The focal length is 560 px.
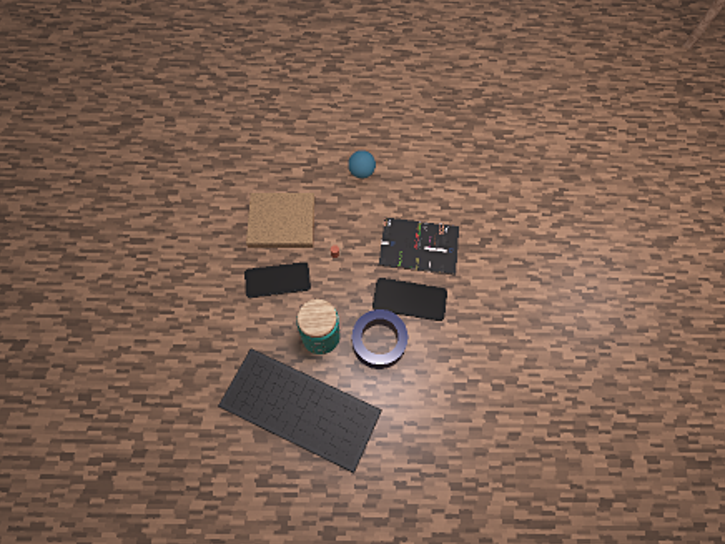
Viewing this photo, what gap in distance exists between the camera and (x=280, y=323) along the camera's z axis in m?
1.219

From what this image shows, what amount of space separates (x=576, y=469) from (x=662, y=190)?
71.7 cm

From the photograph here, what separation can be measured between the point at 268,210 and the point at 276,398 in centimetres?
42.4

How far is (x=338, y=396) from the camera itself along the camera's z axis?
1145mm

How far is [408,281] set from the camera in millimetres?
1247

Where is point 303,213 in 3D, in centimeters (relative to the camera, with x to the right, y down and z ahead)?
(-13.3, -13.4, 129.0)

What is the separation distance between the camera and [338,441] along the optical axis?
1.113m

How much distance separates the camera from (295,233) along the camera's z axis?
1271 millimetres

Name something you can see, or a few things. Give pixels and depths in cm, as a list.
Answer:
- keyboard (301,410): 113.6 cm
- phone (409,298): 123.1 cm
- box (281,220): 128.3 cm

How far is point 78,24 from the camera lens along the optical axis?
1525 mm

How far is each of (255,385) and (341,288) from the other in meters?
0.273

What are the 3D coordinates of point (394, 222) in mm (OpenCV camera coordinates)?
(78, -116, 1299)

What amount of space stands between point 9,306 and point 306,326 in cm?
66.2

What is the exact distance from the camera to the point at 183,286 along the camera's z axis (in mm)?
1249

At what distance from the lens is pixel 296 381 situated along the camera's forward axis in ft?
3.793
